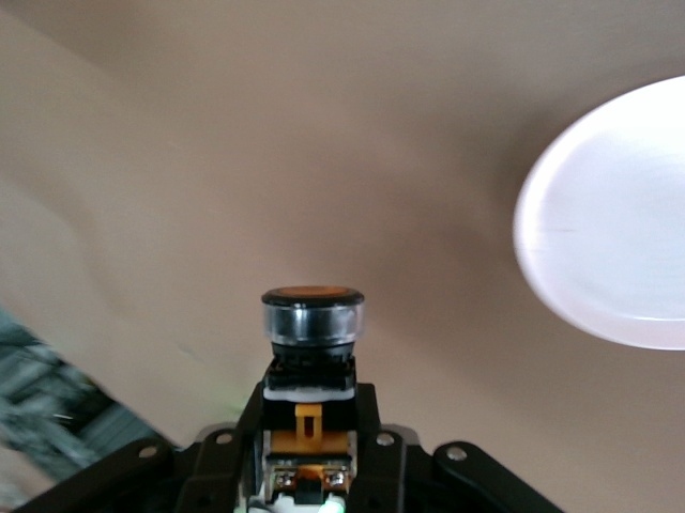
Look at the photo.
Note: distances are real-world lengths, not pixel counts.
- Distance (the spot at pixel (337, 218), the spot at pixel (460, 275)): 12 cm.
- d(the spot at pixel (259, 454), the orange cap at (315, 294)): 5 cm.
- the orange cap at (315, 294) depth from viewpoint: 13 cm.
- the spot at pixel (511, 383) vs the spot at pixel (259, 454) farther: The spot at pixel (511, 383).
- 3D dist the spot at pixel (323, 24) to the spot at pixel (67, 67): 31 cm.
